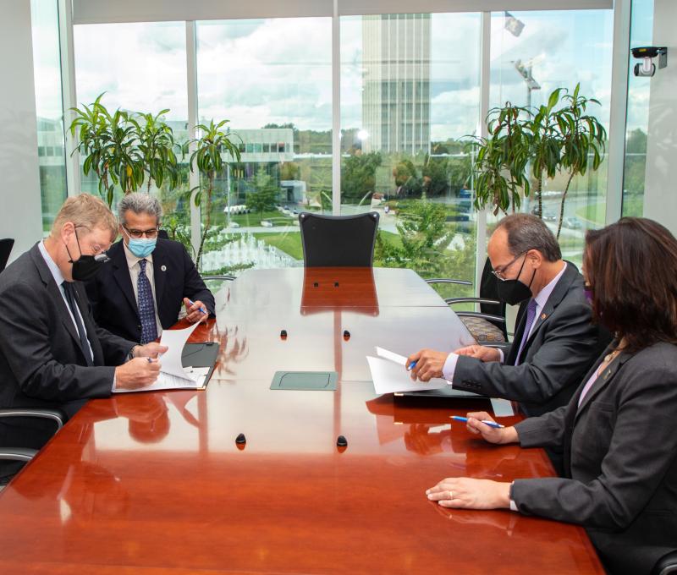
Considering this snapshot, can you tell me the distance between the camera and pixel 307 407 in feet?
7.33

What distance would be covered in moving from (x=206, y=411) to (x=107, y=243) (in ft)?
2.94

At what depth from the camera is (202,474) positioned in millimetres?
1725

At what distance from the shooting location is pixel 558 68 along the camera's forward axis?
7223 millimetres

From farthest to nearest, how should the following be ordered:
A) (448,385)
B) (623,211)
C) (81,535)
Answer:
(623,211)
(448,385)
(81,535)

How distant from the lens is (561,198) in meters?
7.35

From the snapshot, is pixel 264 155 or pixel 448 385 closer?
pixel 448 385

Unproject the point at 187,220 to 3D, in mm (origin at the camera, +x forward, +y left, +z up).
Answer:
(7742, 1696, 755)

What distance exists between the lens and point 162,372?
2.54m

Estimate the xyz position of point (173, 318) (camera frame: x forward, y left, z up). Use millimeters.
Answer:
(4086, 975, -183)

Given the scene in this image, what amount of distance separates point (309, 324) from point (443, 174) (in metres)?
4.41

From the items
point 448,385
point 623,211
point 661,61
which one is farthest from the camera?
point 623,211

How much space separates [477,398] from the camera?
2.38 metres

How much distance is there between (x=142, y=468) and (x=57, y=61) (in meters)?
6.81

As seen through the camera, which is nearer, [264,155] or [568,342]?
[568,342]

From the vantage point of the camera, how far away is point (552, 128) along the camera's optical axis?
21.9 feet

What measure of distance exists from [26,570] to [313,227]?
15.9 feet

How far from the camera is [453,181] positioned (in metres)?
7.50

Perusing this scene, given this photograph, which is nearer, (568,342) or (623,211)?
(568,342)

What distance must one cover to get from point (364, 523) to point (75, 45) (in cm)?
745

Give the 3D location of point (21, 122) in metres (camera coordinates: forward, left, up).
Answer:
(6.64, 3.05, 1.59)

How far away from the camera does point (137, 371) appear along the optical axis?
2389 millimetres

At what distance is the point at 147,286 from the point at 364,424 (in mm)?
2147
